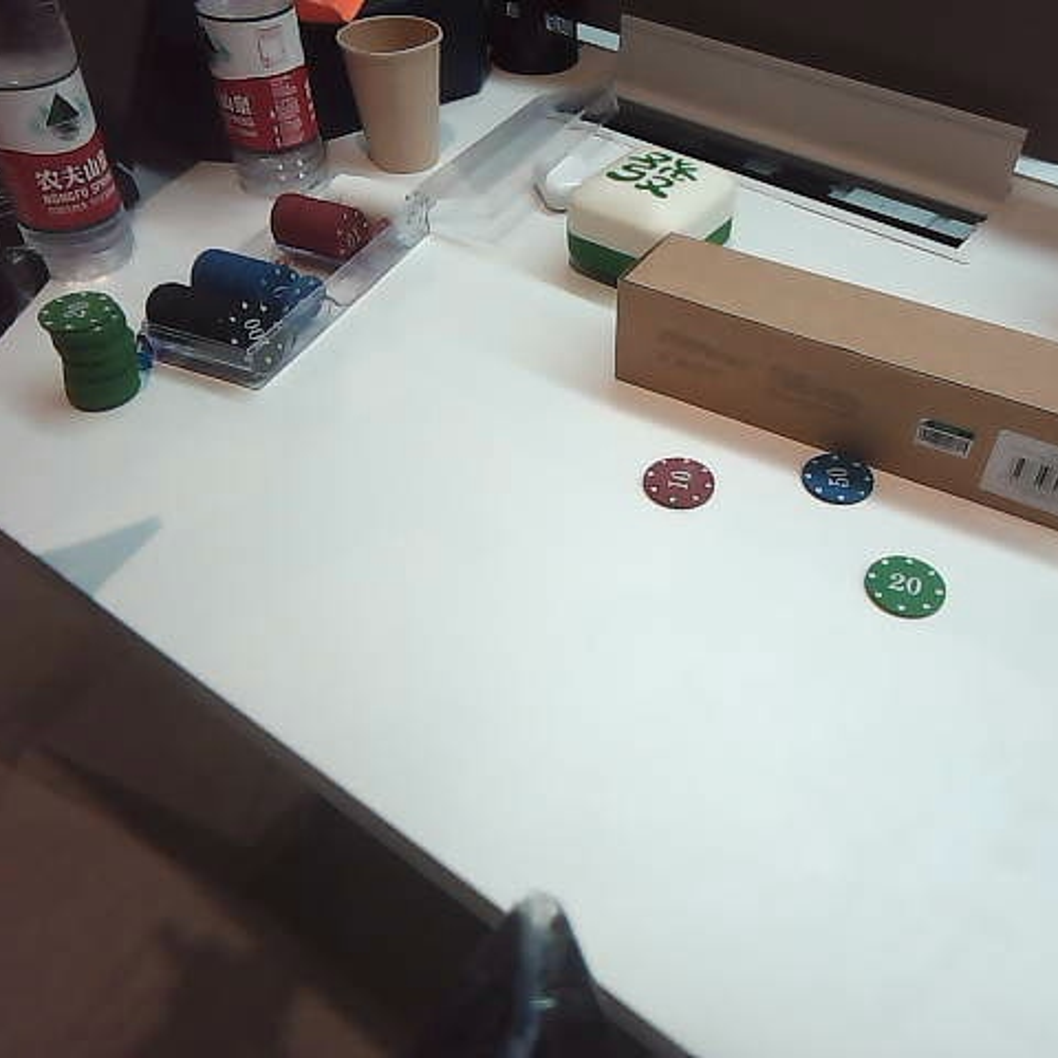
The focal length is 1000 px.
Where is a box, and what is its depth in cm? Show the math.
Location: (1045, 430)
Edges: (864, 460), (916, 303)
Size in the image = √((916 - 864)² + (460 - 303)²) = 165 px
Physical size ≈ 8.9 cm
Distance = focal length · physical size / size in the image = 1000 · 8.9 / 165 = 53.9 cm
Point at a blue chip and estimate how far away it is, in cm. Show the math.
Location: (834, 479)
Edges: (803, 478), (871, 478)
Size in the image = 871 - 803 = 68 px
Physical size ≈ 3.7 cm
Distance = focal length · physical size / size in the image = 1000 · 3.7 / 68 = 54.4 cm
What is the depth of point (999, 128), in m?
0.746
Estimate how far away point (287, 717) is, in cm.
42.9
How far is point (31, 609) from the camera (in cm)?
133.2
